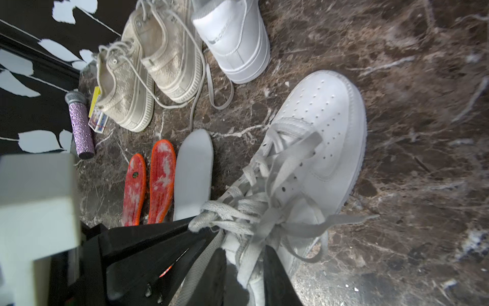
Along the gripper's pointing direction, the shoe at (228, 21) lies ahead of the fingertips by one hundred fifty-seven millimetres.
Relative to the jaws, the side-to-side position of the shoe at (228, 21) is sixteen millimetres left.
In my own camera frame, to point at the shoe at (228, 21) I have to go up.
